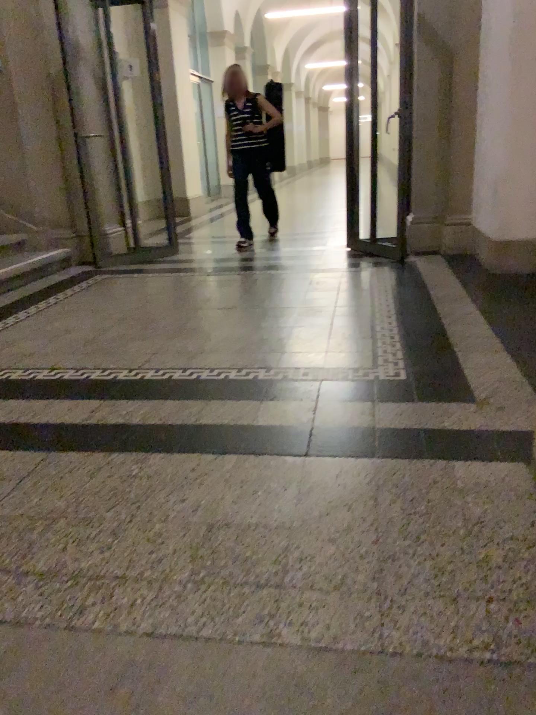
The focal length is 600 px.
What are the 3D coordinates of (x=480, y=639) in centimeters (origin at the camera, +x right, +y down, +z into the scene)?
(38, 51, 106)

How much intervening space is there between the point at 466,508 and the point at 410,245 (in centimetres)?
361

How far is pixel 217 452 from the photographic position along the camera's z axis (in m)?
1.79

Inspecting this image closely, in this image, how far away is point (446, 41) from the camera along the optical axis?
432 centimetres

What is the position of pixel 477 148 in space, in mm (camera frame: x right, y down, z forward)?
(1396, -1336, 3945)

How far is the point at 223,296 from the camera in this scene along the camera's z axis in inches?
147

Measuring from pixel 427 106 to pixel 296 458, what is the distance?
3697 millimetres

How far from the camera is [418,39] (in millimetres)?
4324

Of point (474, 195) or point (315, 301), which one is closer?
point (315, 301)

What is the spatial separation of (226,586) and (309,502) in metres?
0.35

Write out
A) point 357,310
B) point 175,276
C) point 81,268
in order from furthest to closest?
1. point 81,268
2. point 175,276
3. point 357,310

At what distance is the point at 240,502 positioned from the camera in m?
1.51

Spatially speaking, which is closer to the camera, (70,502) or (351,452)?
(70,502)

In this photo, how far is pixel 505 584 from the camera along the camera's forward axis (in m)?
1.18

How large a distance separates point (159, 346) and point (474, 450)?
1609 mm

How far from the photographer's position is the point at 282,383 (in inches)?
90.0

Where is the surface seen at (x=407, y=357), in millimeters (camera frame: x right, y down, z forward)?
(584, 33, 2467)

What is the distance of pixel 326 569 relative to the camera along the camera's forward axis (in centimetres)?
126

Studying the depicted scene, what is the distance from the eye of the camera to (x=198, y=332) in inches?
119

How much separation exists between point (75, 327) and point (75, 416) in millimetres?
1306

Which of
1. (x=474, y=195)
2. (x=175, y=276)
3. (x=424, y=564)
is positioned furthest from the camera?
(x=175, y=276)

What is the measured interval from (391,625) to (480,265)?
11.1 feet

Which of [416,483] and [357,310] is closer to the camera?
[416,483]
